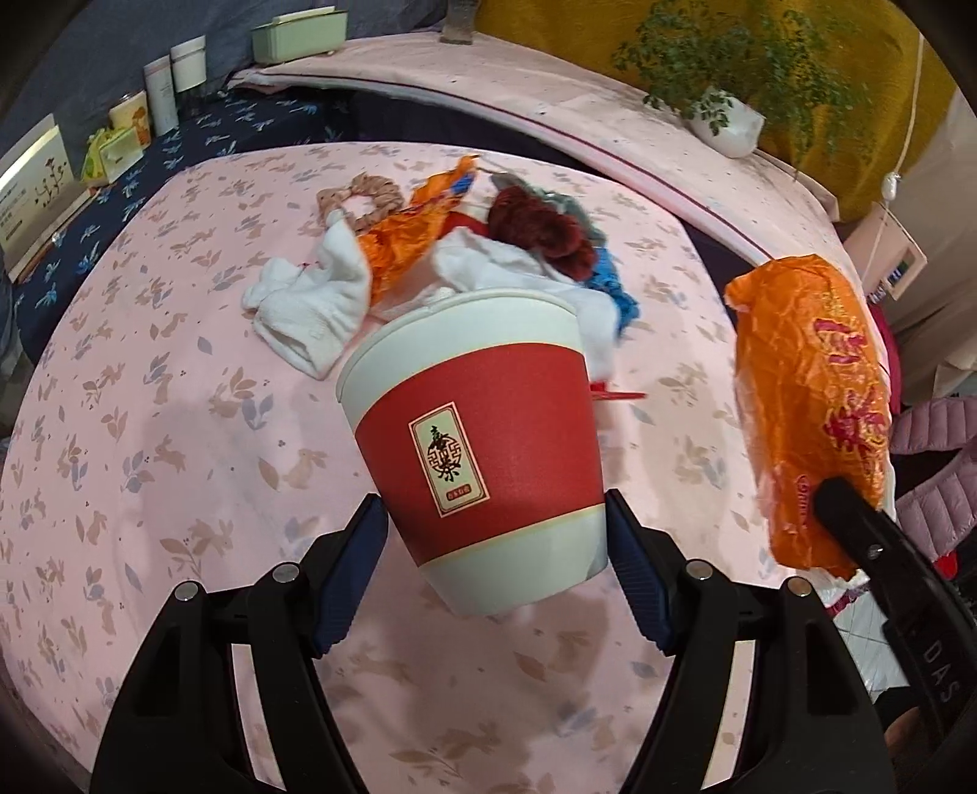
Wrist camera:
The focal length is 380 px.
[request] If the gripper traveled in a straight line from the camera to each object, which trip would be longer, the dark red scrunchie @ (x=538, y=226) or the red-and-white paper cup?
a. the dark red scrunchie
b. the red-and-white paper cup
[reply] a
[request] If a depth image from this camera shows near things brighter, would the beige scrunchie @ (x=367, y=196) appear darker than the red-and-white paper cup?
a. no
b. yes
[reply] b
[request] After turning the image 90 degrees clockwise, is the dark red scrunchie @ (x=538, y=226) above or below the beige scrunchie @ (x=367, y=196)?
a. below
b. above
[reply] a
